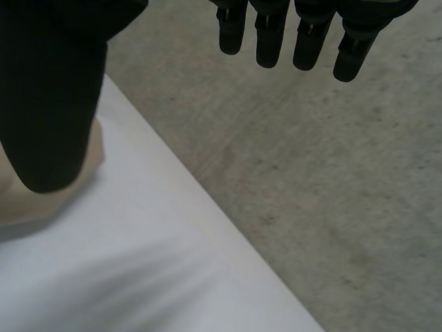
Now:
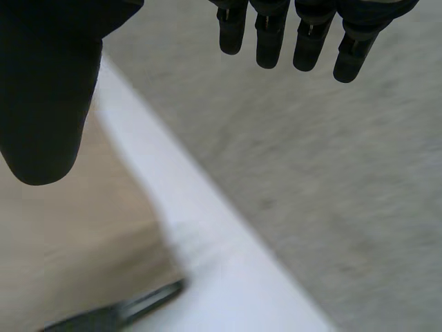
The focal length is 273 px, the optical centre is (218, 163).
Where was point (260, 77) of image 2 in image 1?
[260, 101]
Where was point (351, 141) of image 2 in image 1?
[345, 160]
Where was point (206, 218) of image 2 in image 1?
[212, 230]
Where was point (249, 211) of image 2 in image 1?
[250, 228]
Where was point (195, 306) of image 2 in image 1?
[210, 308]
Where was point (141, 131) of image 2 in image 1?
[147, 148]
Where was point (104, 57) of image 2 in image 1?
[110, 81]
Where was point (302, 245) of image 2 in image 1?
[302, 260]
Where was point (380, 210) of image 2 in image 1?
[375, 224]
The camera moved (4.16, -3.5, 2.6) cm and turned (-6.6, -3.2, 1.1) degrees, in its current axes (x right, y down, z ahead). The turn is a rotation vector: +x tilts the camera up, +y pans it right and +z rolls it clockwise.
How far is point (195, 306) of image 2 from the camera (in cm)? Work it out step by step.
Match in image 1: (210, 308)
Lens distortion: small
With the camera's turn undone = (210, 308) rotated by (6.6, 3.2, -1.1) degrees = (228, 270)
Parallax in y = 270 - 306 = -36 px
Pixels from centre = 270 - 163 = 107 px
Depth = (focal length × move down - pixels from centre × move ahead) / parallax = (273 × (-3.5) - 107 × 2.6) / (-36) = (-955.5 - 278.2) / (-36) = -1233.7 / (-36) = 34.3 cm
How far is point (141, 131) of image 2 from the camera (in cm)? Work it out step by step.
Match in image 1: (147, 148)
Lens distortion: small
With the camera's turn undone = (147, 148) rotated by (6.6, 3.2, -1.1) degrees = (162, 118)
Parallax in x = 162 - 141 = 21 px
Pixels from centre = 162 - 218 = -56 px
Depth = (focal length × move right - pixels from centre × move ahead) / parallax = (273 × 4.16 - (-56) × 2.6) / 21 = (1135.68 - (-145.6)) / 21 = 1281.28 / 21 = 61.0 cm
